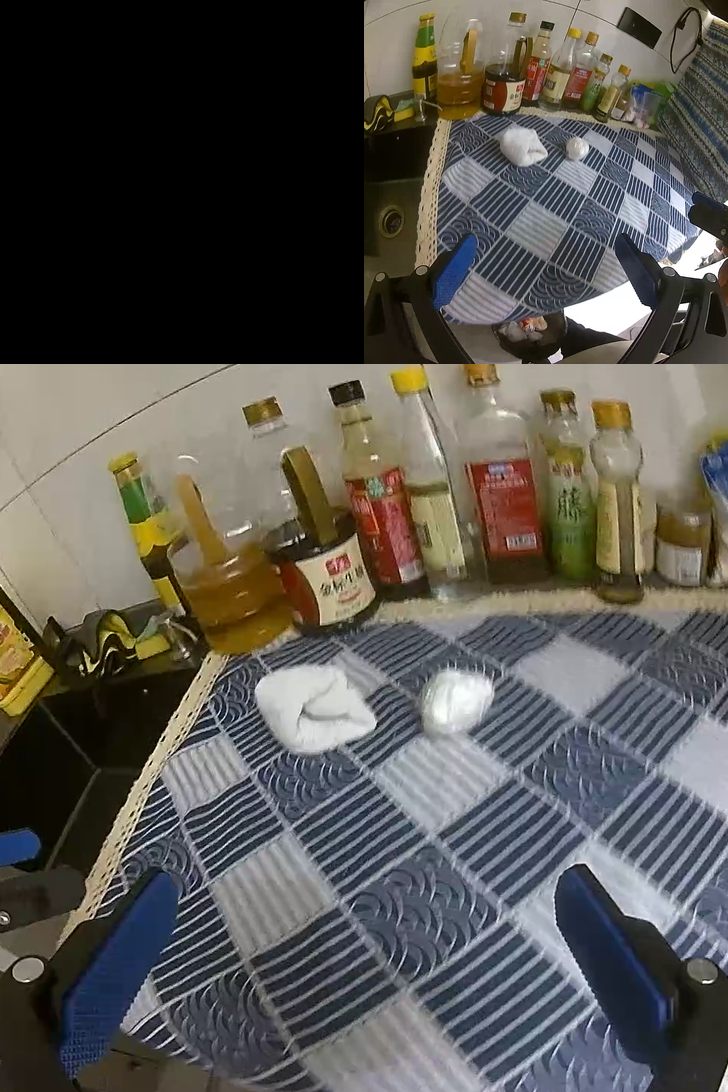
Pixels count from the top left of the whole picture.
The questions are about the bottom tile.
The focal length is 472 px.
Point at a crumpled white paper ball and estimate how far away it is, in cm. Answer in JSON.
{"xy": [456, 700], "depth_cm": 32.4}
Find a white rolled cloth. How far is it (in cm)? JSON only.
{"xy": [315, 707], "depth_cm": 37.1}
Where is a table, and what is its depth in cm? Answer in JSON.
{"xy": [521, 811], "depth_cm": 29.4}
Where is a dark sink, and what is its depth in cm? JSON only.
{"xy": [62, 765], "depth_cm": 71.6}
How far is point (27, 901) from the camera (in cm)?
13.3
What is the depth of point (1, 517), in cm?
55.2
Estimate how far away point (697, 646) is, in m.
0.334
